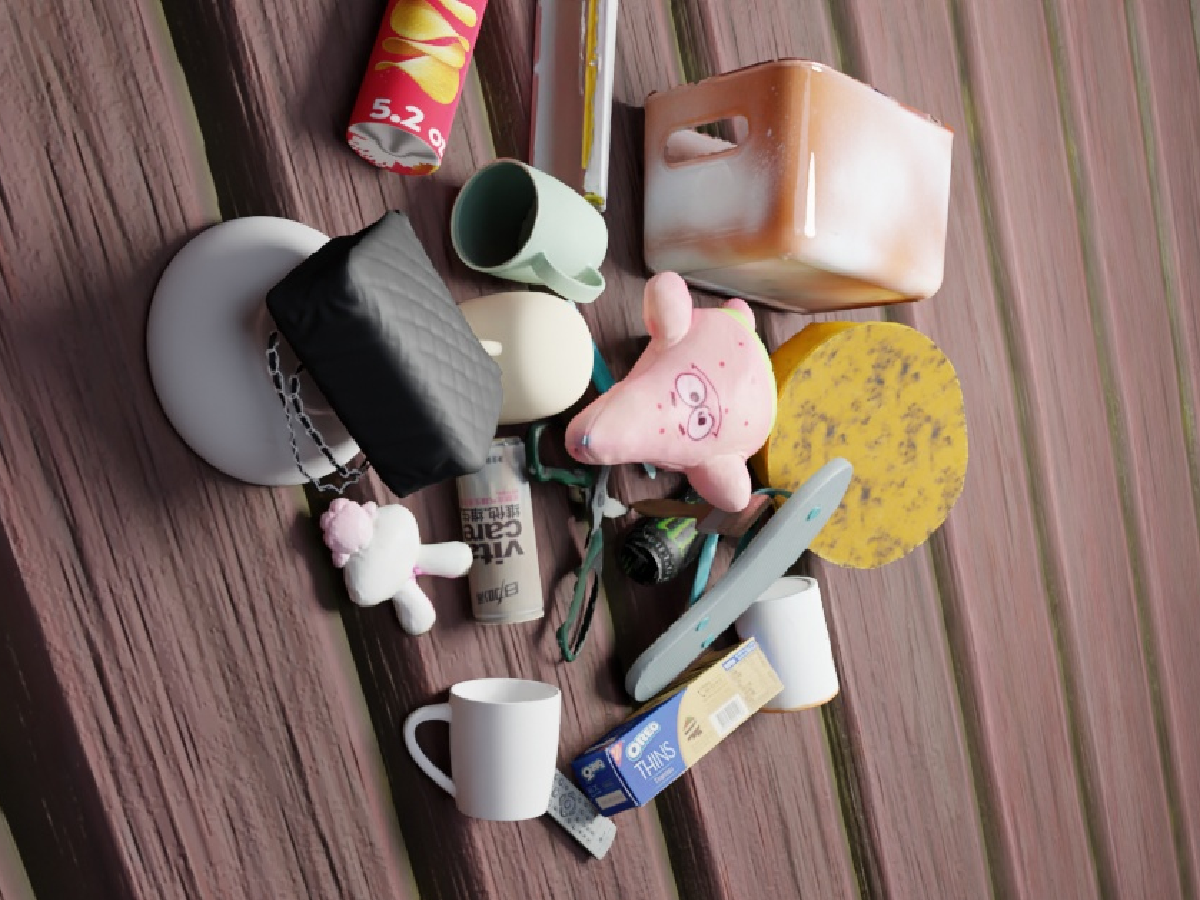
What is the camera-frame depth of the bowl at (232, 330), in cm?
85.0
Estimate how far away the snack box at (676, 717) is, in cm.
110.6
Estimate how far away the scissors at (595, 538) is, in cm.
102.1
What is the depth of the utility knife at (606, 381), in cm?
108.9
